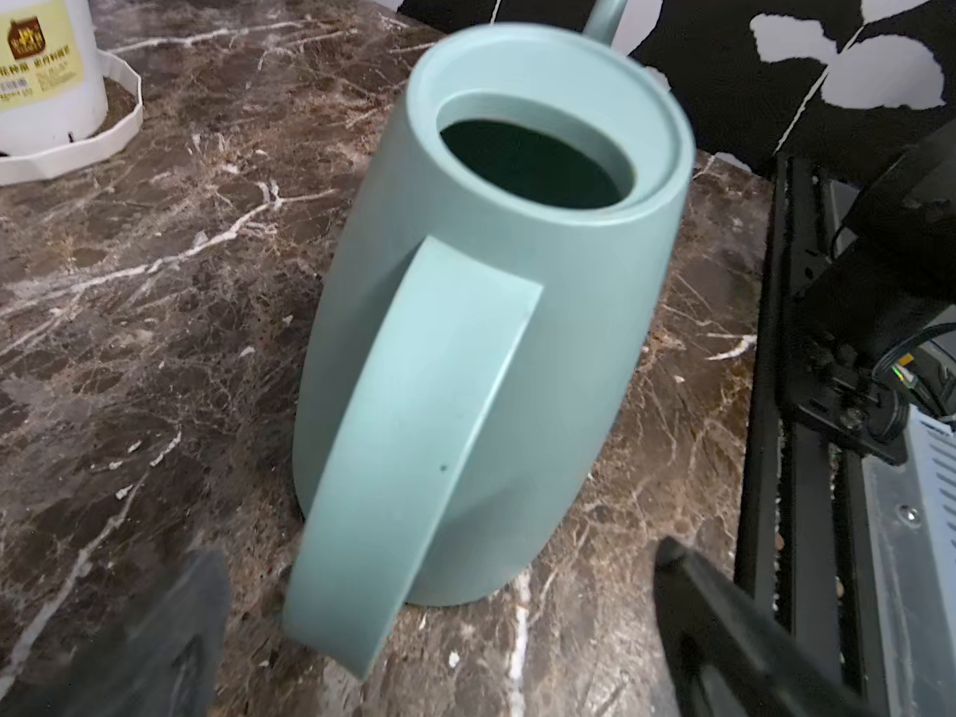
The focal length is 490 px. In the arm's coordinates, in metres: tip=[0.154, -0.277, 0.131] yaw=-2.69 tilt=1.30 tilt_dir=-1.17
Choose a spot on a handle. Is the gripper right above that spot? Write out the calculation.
Handle: pixel (420, 442)
Spot straight below the gripper: (376, 704)
Offset right in the image ≈ -0.007 m, after correcting for the viewing angle (in raw pixels, the point is right of the landing spot)
Offset up in the image ≈ 0.015 m
Image right, in the arm's axes = (cos(yaw), sin(yaw)) = (cos(-2.69), sin(-2.69)) = (-0.900, -0.436)
Image up, in the arm's axes = (-sin(yaw), cos(yaw)) = (0.436, -0.900)
Move = offset right × image right + offset up × image up = -0.007 × (-0.900, -0.436) + 0.015 × (0.436, -0.900) = (0.013, -0.010) m
New position = tip + move = (0.154, -0.277) + (0.013, -0.010) = (0.167, -0.287) m
Length of the move = √(0.013² + (-0.010)²) = 0.016 m
Lined up (within 0.02 m)? 0.016 < 0.02, so yes
